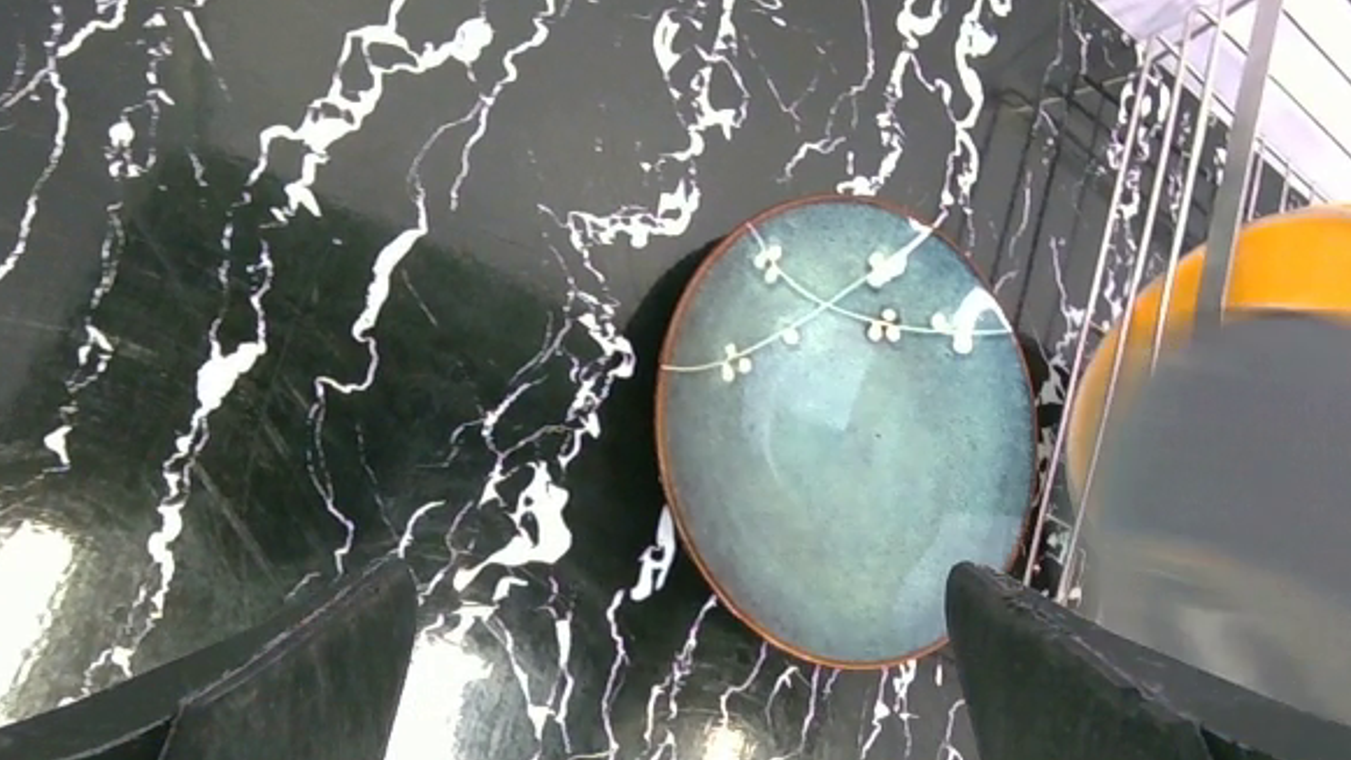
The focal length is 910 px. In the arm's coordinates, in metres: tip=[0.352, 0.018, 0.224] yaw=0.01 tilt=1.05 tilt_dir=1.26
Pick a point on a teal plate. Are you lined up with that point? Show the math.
Teal plate: at (847, 438)
Spot straight below the gripper: (418, 570)
Offset right in the image ≈ 0.190 m
Offset up in the image ≈ 0.063 m
Image right, in the arm's axes = (cos(yaw), sin(yaw)) = (cos(0.01), sin(0.01)) = (1.000, 0.010)
Image up, in the arm's axes = (-sin(yaw), cos(yaw)) = (-0.010, 1.000)
Move = offset right × image right + offset up × image up = 0.190 × (1.000, 0.010) + 0.063 × (-0.010, 1.000) = (0.189, 0.065) m
Target = tip + move = (0.352, 0.018) + (0.189, 0.065) = (0.541, 0.083) m
Distance to move = √(0.189² + 0.065²) = 0.200 m
Lined up (within 0.02 m)? 0.200 ≥ 0.02, so no
